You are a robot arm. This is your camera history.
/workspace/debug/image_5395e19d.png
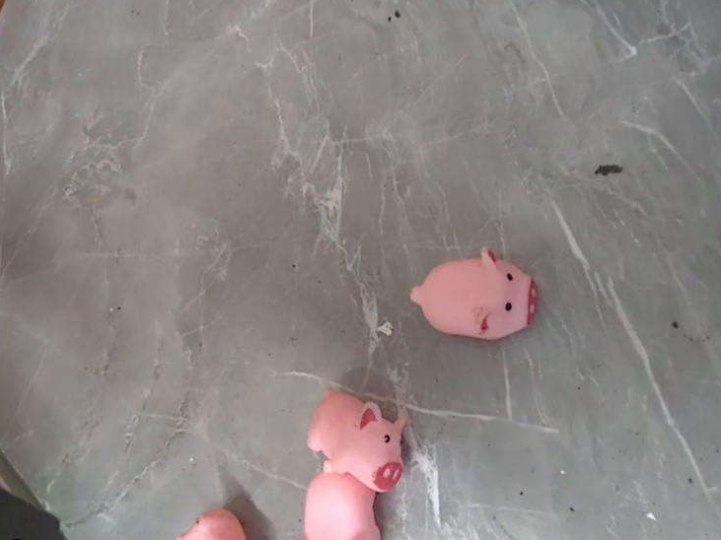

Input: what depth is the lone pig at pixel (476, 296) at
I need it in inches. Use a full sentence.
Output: The lone pig at pixel (476, 296) is at a depth of 10.3 inches.
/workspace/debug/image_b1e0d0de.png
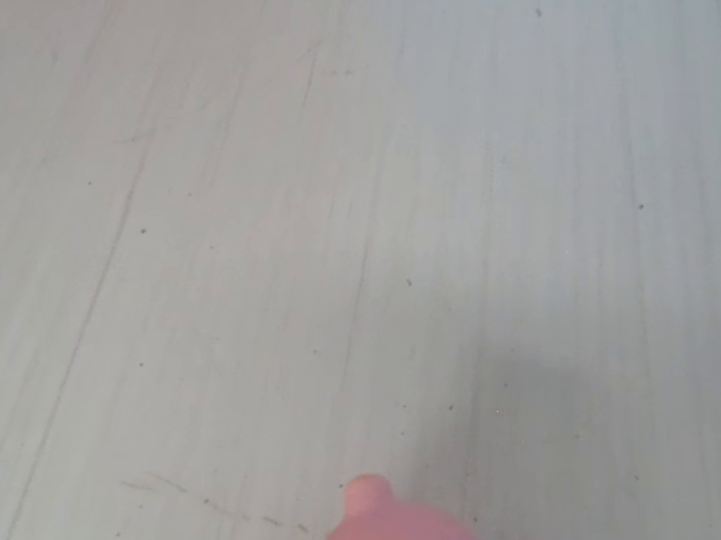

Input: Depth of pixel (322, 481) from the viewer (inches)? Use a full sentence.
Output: In this image, the depth of pixel (322, 481) is roughly 4.6 inches.
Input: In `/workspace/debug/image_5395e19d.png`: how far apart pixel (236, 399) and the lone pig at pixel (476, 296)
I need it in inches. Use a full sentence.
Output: Taking depth into account, pixel (236, 399) and the lone pig at pixel (476, 296) are 5.8 inches apart.
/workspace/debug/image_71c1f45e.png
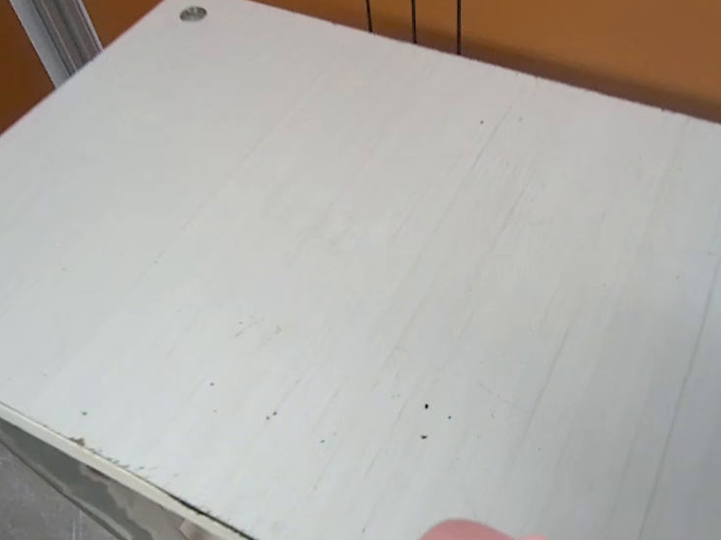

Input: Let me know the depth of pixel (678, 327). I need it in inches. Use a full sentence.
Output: Pixel (678, 327) has a depth from the camera of 7.4 inches.
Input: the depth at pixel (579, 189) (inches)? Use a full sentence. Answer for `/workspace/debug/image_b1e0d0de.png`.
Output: The camera's distance to pixel (579, 189) comes out to 5.7 inches.
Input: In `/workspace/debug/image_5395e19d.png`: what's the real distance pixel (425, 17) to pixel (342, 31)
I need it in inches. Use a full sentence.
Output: A string stretched from pixel (425, 17) to pixel (342, 31) would measure 1.9 inches.
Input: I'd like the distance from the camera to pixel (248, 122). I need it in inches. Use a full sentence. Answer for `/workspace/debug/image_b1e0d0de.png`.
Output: The depth at pixel (248, 122) is 6.6 inches.
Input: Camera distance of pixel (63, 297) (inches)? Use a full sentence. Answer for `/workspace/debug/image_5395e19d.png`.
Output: Relative to the camera, pixel (63, 297) sits at a depth of 16.8 inches.
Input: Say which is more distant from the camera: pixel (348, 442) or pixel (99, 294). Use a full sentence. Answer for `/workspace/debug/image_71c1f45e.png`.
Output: For pixel (348, 442) versus pixel (99, 294), the deeper object is pixel (99, 294).
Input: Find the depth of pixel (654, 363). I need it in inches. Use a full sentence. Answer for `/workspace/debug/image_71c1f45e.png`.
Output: By my estimate, pixel (654, 363) is 7.1 inches from the camera.
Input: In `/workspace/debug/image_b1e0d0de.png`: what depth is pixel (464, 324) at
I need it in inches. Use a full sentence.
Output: Looking through the camera, pixel (464, 324) is about 5.1 inches away.
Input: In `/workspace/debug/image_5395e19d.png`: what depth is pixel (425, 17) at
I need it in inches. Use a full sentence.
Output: The camera sees pixel (425, 17) at a depth of 13.2 inches.
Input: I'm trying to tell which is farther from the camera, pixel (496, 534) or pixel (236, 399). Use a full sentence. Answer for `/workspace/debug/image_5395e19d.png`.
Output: Depth comparison of pixel (496, 534) and pixel (236, 399): the farther is pixel (236, 399).
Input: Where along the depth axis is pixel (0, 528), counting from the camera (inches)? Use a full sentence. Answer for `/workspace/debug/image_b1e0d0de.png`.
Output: The camera is separated from pixel (0, 528) by 4.7 inches.
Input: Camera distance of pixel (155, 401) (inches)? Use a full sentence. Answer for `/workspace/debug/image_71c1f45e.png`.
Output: The depth of pixel (155, 401) is 7.6 inches.
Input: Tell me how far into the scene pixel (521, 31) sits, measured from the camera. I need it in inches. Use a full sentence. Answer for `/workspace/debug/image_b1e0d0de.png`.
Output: The estimated depth of pixel (521, 31) from the camera is 6.8 inches.
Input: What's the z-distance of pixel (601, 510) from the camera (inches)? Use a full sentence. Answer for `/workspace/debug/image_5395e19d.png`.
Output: From the lens, pixel (601, 510) is about 9.5 inches away.
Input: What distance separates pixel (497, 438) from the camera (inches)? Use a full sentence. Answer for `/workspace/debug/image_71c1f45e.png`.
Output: Pixel (497, 438) lies at roughly 6.8 inches from the camera.
